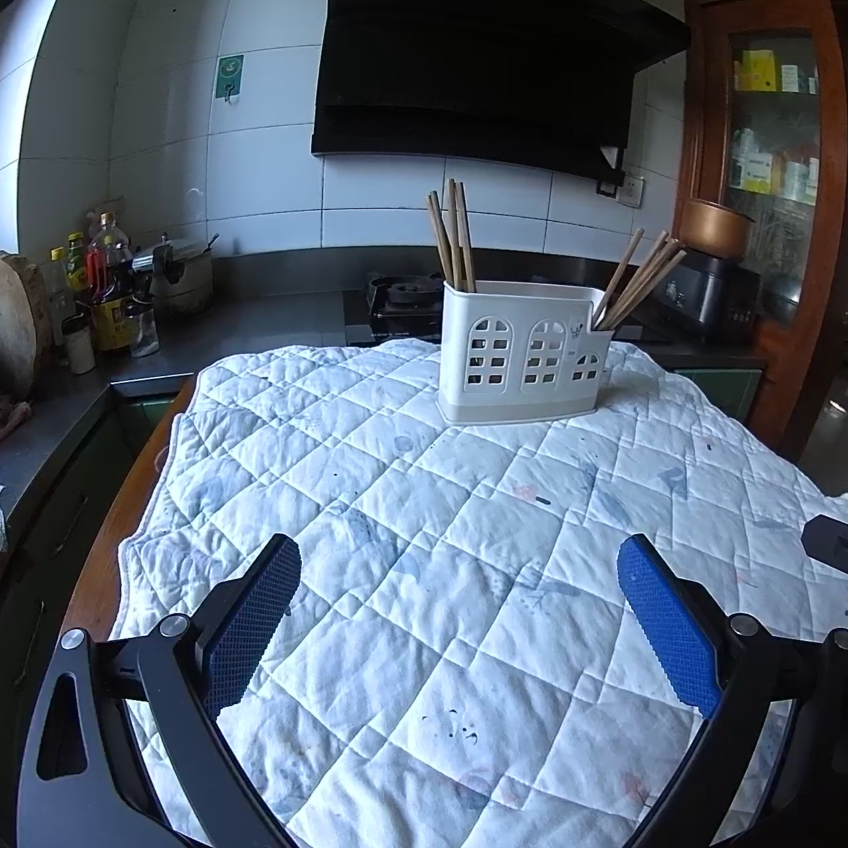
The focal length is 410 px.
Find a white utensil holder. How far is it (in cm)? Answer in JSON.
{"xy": [519, 354], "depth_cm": 41.2}
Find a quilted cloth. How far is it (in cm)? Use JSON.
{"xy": [460, 687], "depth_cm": 19.3}
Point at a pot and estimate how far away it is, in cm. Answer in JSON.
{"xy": [716, 230], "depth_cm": 84.5}
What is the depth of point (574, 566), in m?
0.277
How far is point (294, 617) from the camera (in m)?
0.221
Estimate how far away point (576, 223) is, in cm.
114.8
